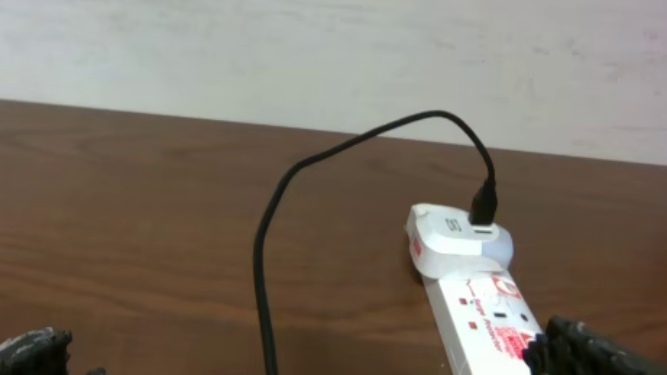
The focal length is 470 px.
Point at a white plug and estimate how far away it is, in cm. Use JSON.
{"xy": [459, 251], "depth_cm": 33.8}
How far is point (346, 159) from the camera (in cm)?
55.0
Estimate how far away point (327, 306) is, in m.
0.344
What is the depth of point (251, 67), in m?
0.587
